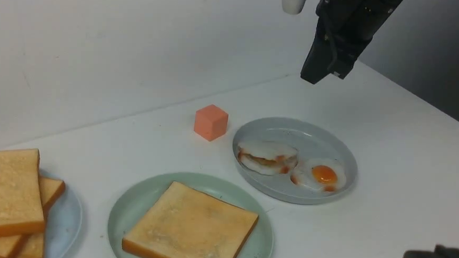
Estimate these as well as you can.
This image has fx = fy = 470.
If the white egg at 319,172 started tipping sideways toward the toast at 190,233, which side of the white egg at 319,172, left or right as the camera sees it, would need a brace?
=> left
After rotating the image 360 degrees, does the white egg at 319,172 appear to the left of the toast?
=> no
